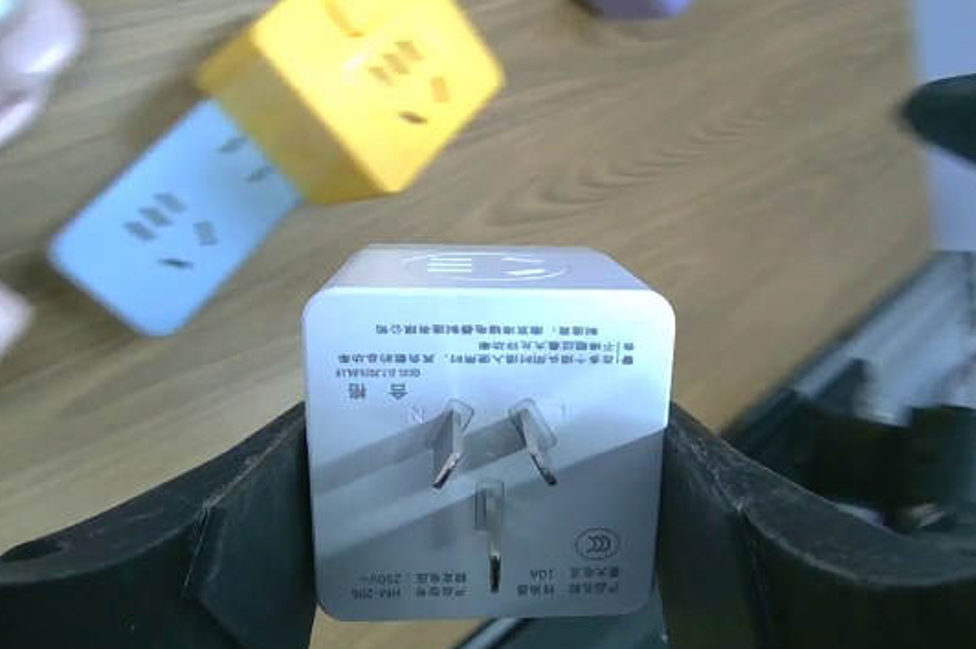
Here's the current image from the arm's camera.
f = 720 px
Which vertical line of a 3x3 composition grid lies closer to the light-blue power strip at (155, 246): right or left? Left.
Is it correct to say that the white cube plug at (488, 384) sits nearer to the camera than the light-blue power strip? Yes.
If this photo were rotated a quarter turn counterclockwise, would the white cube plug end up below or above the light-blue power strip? Above.
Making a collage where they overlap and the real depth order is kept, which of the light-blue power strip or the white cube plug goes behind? The light-blue power strip.
